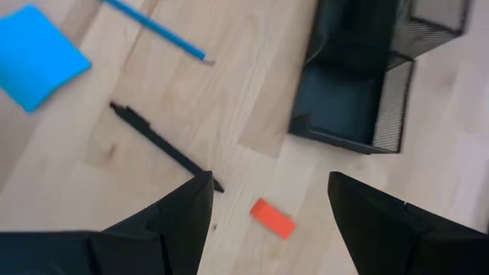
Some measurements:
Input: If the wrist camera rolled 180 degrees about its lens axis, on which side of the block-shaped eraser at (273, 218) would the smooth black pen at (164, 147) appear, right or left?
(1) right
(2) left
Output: (1) right
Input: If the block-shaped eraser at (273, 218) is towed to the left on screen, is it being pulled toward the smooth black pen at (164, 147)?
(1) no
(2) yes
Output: (2) yes
